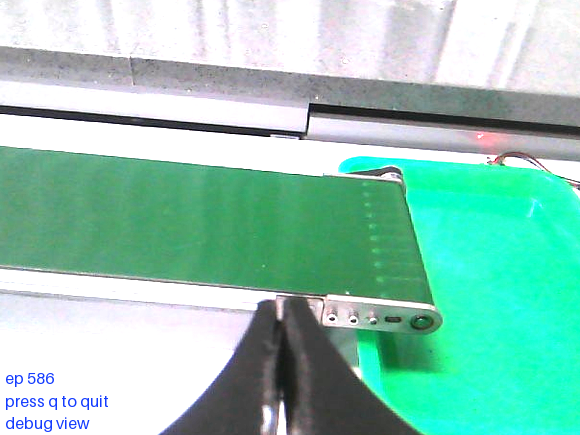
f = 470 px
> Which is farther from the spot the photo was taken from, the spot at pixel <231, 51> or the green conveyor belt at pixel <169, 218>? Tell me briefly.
The spot at pixel <231, 51> is the more distant one.
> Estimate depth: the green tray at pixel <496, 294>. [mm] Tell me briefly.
It's roughly 437 millimeters from the lens.
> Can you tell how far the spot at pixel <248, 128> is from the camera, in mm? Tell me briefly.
Somewhere near 630 millimeters.
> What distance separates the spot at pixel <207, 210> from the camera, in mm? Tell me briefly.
About 388 millimeters from the camera.
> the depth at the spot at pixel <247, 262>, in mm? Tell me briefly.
It's 346 millimeters away.
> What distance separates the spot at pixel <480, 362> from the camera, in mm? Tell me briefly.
It's roughly 376 millimeters from the lens.
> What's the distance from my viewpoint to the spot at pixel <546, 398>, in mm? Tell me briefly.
Approximately 355 millimeters.
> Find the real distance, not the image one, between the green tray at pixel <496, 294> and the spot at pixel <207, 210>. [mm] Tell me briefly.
Straight line: 270 millimeters.
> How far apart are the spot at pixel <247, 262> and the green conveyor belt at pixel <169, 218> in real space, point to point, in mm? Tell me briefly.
Around 78 millimeters, point to point.
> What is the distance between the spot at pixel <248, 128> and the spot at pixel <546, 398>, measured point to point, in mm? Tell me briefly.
approx 445 millimeters
